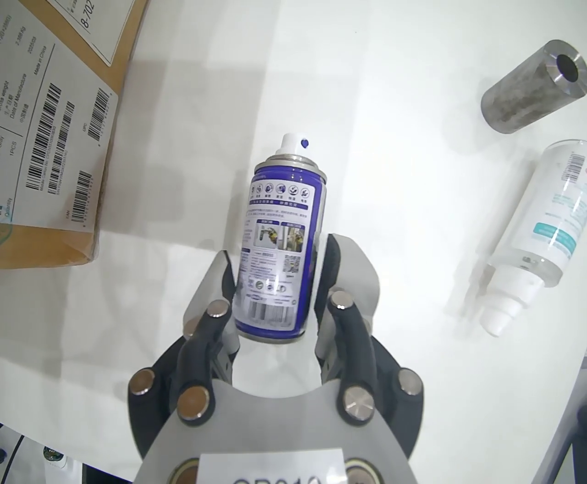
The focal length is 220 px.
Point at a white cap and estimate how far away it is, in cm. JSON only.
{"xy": [512, 289], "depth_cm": 12.9}
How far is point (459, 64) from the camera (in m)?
0.16
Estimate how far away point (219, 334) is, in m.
0.08
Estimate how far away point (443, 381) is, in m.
0.16
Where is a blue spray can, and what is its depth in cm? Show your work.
Pixel: (282, 238)
Endpoints: (243, 233), (317, 244)
Apparent span = √((317 − 243)² + (244 − 233)²) = 75 px
Actual span ≈ 3.8 cm
Distance from the camera = focal length × actual span ÷ apparent span = 220 × 3.8 ÷ 75 = 11.1 cm
